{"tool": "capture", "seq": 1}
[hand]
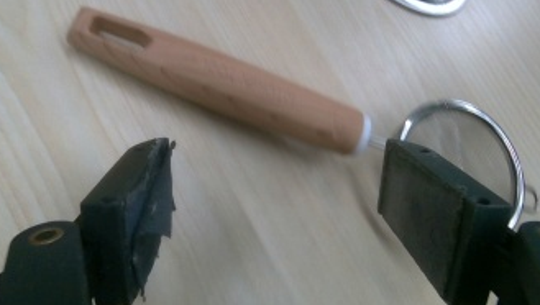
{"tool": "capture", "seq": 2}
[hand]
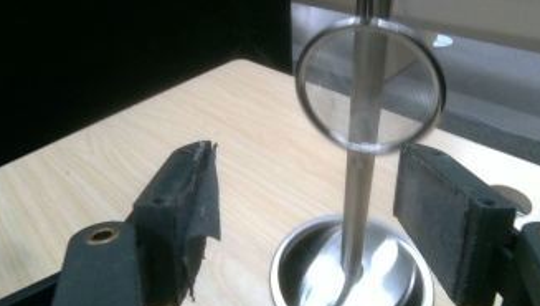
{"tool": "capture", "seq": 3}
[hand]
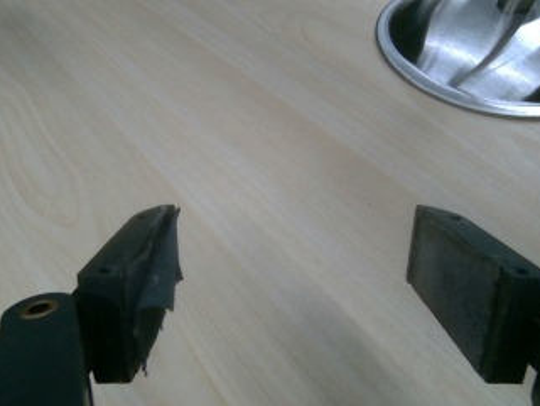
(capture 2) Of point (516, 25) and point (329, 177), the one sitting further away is point (516, 25).
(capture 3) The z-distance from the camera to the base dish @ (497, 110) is 195 mm.
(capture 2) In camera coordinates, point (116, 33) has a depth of 1094 mm.
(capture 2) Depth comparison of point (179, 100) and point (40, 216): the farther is point (179, 100).
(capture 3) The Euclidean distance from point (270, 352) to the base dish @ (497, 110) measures 169 mm.
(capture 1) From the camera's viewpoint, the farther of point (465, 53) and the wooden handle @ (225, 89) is point (465, 53).
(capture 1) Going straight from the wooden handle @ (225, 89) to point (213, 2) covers 59 mm.
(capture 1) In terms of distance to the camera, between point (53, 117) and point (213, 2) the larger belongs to point (213, 2).
